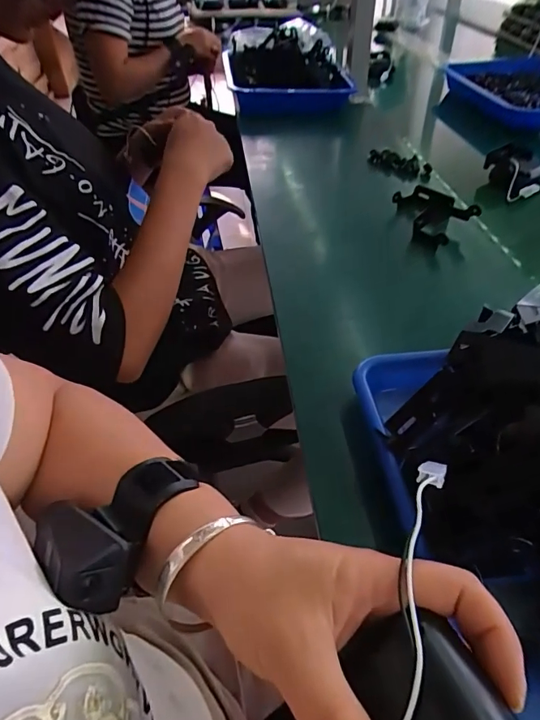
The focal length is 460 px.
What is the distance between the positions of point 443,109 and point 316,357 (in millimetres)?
677

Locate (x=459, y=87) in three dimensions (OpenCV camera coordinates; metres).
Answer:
(0.424, -0.609, 1.027)

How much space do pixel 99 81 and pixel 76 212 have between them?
1.330 meters

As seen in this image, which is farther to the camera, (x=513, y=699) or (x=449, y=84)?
(x=449, y=84)

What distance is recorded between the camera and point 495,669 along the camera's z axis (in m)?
0.166

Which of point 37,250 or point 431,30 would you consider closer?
point 37,250

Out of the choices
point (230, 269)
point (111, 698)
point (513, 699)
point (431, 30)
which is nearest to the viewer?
point (513, 699)

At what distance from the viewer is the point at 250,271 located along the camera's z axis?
1.023 metres

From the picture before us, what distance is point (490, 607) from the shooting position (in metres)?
0.172

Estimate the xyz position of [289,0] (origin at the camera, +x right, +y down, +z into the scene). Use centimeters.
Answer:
(7.0, -127.0, 162.0)

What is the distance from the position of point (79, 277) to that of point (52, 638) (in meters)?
0.375

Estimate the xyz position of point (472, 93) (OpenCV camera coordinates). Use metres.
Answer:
(0.447, -0.588, 1.014)

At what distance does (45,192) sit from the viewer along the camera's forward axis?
55.7 cm

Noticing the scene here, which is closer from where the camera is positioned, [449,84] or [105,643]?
[105,643]

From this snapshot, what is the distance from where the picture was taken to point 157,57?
1399 mm

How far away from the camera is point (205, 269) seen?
80.7 centimetres

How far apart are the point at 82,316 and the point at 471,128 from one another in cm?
109.0

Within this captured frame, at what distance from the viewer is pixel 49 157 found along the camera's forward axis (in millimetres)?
570

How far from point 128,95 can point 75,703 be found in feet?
5.843

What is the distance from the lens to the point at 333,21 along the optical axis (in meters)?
2.015

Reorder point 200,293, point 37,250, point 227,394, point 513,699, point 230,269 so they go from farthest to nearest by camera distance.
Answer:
point 230,269, point 200,293, point 227,394, point 37,250, point 513,699

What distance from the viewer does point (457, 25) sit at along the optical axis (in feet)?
6.244

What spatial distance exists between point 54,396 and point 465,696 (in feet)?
0.898
